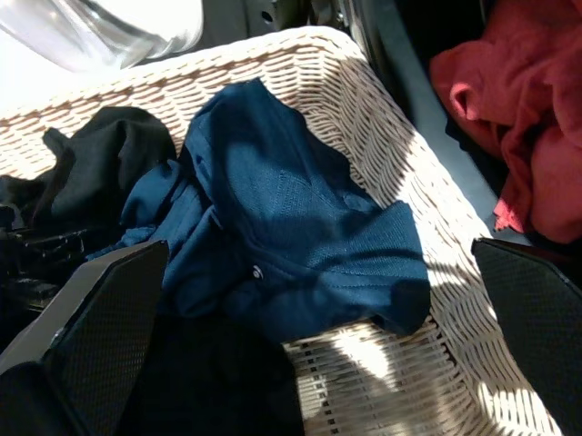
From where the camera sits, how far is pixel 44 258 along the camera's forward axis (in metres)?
0.188

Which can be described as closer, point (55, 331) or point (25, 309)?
point (55, 331)

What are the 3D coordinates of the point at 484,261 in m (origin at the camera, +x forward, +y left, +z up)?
(0.099, -0.054, -0.012)

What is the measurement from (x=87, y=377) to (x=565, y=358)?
93 millimetres

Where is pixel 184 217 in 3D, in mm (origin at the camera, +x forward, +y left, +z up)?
(215, 64, 0)

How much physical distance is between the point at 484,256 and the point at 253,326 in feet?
0.499

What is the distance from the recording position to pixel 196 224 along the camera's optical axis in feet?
0.699

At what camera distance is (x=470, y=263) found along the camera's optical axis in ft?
0.625

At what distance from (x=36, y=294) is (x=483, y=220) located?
26.1 cm

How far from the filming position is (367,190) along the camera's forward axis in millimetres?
277

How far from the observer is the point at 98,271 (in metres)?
0.076

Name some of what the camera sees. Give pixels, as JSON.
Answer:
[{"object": "navy garment", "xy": [291, 245]}]

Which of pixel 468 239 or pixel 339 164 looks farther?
pixel 339 164

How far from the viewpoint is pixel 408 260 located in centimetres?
21.2

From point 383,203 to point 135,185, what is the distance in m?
0.171

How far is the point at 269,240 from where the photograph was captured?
206mm

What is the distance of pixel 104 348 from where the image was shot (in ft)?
0.230

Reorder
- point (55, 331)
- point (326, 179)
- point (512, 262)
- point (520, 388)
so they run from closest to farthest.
point (55, 331) < point (512, 262) < point (520, 388) < point (326, 179)
